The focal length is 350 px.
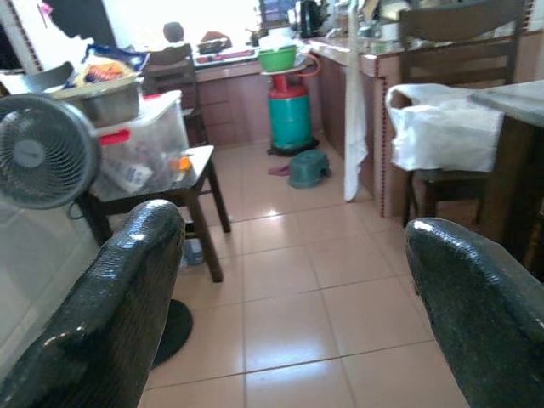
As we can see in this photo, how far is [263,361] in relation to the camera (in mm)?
1002

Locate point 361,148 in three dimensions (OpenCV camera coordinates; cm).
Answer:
(40.0, -24.5, 157.5)

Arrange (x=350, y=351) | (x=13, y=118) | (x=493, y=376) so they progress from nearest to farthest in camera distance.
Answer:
(x=493, y=376), (x=13, y=118), (x=350, y=351)

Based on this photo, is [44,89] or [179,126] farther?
[179,126]

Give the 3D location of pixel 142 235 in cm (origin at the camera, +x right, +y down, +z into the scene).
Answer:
(-3.0, 0.8, 7.8)

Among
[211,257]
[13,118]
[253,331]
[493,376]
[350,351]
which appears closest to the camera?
[493,376]

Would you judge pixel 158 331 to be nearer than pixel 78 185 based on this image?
Yes

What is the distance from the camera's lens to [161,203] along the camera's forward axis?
3.82 inches

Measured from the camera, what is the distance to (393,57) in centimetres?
122.2

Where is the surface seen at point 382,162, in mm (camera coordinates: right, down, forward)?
(446, -161, 1415)

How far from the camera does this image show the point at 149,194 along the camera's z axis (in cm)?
108.6

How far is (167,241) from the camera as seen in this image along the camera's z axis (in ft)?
0.280

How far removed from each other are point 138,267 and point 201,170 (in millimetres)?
1180

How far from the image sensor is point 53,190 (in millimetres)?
750

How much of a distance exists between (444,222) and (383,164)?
1.394 metres

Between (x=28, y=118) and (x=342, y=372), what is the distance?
977 millimetres

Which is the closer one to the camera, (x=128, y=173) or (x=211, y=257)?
(x=128, y=173)

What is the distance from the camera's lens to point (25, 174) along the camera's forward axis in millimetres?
742

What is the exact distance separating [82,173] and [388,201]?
1183mm

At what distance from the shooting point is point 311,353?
3.305ft

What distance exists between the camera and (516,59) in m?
1.135

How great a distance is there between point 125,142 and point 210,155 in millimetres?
392

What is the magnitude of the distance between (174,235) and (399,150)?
1.039 meters
